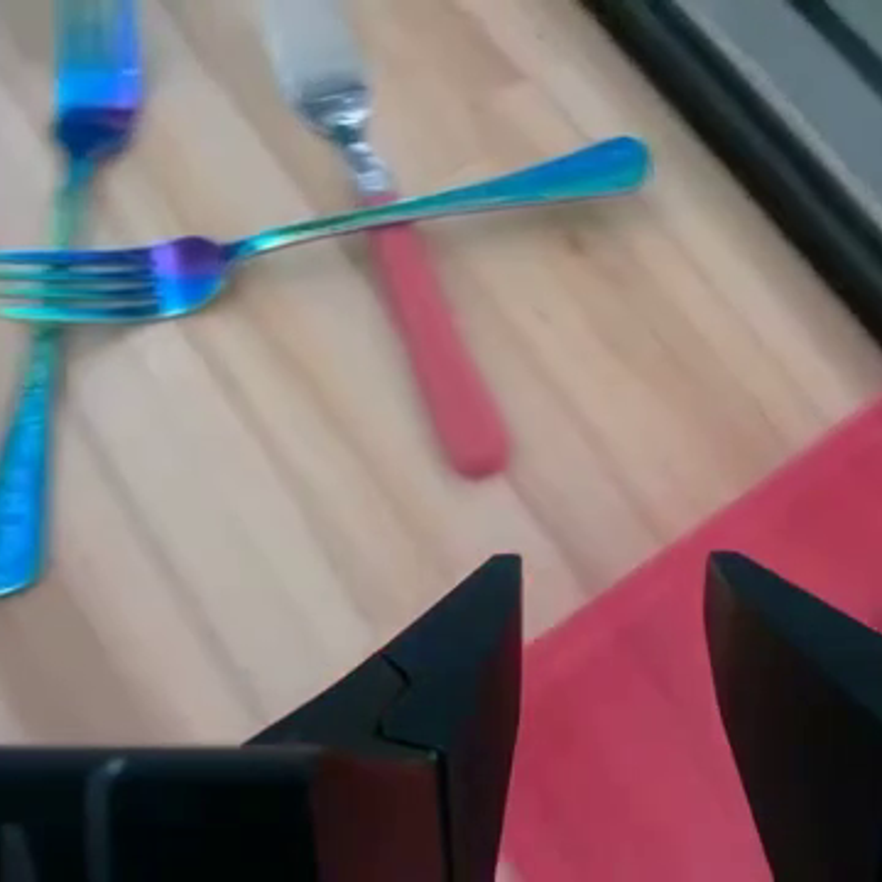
Query: Drag the blue iridescent fork seen at (153, 282) horizontally toward the nearest side edge of the frame. Which of its sides is at the front, right or left?
Result: Left.
Query: If you pull the blue iridescent fork seen at (153, 282) toward the centre of the photo, on which side of it are you, left or right?
Result: Right.
